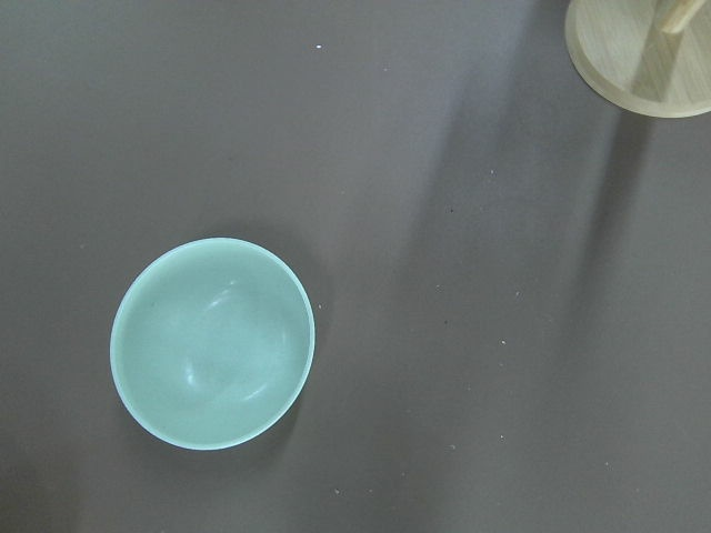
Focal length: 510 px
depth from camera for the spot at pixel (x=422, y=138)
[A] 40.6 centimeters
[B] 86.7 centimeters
A

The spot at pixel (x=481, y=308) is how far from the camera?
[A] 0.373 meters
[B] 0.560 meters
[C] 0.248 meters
A

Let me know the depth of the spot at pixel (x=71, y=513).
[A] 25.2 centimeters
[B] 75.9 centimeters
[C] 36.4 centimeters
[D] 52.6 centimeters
C

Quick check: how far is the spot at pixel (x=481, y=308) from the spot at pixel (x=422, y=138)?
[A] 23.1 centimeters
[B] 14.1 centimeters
B

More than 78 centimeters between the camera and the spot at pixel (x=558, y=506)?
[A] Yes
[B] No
B

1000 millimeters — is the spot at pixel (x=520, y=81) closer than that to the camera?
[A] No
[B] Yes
B

